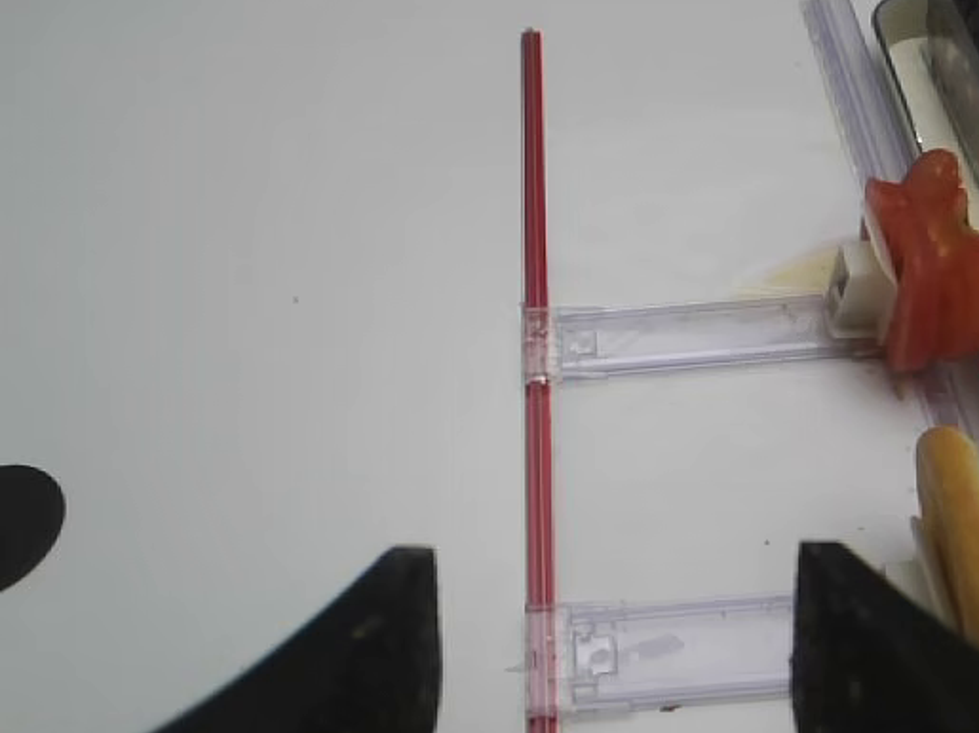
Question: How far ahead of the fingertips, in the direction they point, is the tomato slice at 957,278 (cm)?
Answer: 24.2 centimetres.

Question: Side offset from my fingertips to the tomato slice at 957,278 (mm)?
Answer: Probably 133 millimetres to the right.

